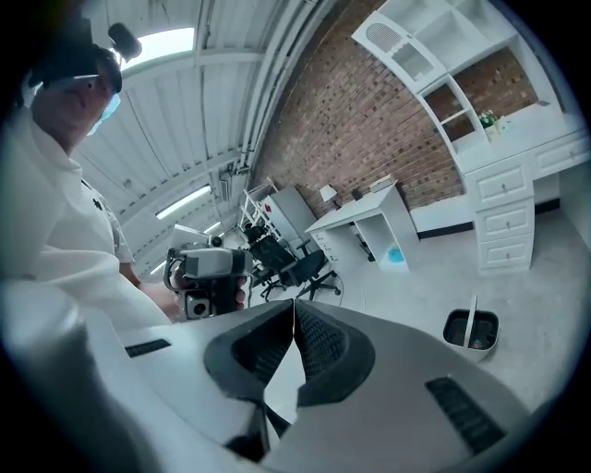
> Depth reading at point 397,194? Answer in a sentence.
Point 397,194 appears at a camera distance of 4 feet.
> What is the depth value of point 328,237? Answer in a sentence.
Point 328,237 sits 6 feet from the camera.
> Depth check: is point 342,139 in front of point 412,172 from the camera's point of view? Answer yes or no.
No.
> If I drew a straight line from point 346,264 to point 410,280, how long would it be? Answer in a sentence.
Measured in 3D, the distance from point 346,264 to point 410,280 is 3 feet.
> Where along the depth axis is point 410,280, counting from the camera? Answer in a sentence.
The camera sees point 410,280 at a depth of 3 feet.
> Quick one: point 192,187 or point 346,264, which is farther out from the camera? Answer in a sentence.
Of point 346,264 and point 192,187, the one with the larger depth is point 192,187.
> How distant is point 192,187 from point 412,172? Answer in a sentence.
A string stretched from point 412,172 to point 192,187 would measure 13 feet.
